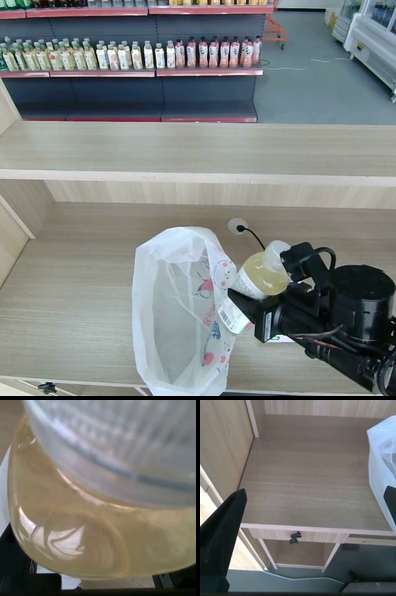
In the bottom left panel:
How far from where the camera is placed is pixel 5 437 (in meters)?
0.46

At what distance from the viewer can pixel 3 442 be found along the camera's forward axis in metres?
0.45

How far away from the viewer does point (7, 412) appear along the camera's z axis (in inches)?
19.39

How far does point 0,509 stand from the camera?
0.27m
